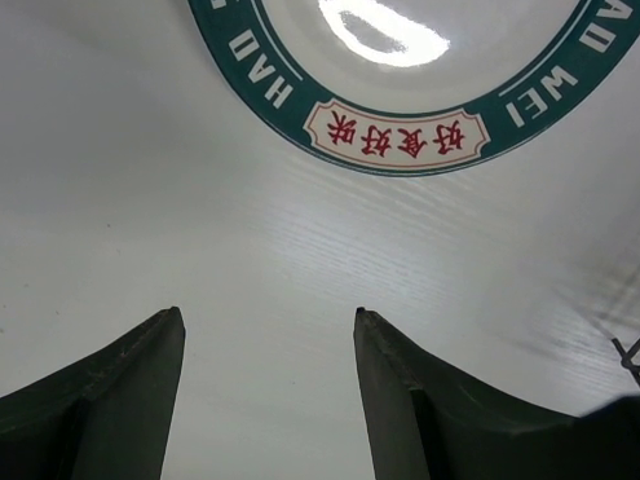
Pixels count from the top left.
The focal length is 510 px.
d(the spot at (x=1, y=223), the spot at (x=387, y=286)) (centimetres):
19.0
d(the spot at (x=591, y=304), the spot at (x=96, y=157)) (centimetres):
27.3
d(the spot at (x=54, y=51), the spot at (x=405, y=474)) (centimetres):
19.5
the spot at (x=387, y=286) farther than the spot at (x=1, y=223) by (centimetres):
4.7
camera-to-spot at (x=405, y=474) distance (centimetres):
8.7
